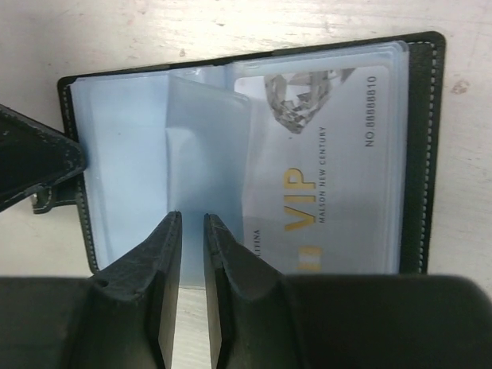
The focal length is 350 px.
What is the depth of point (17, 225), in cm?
20.3
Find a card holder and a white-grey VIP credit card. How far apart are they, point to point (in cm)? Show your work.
Card holder: pixel (427, 42), depth: about 12.0 cm
White-grey VIP credit card: pixel (328, 134), depth: about 13.0 cm
Offset across the image: about 4.4 cm
Depth offset = 13.0 - 12.0 = 1.0 cm
Distance = sqrt(offset across the image^2 + depth offset^2) = sqrt(4.4^2 + 1.0^2) = 4.5 cm
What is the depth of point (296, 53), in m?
0.14
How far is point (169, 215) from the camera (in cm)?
13.6
